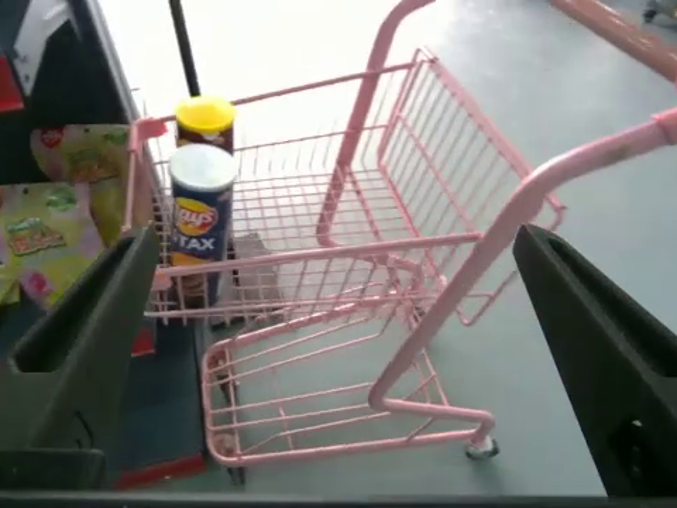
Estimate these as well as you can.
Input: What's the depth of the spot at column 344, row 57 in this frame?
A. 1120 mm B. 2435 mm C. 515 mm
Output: B
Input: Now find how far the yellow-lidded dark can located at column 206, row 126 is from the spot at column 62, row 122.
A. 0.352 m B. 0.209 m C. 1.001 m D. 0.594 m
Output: A
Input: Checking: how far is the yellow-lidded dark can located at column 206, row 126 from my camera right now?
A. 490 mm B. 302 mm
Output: A
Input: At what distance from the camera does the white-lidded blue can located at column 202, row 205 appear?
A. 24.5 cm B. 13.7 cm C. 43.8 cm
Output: C
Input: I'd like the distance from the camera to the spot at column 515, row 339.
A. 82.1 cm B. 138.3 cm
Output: B
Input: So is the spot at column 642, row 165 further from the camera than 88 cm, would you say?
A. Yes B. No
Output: A
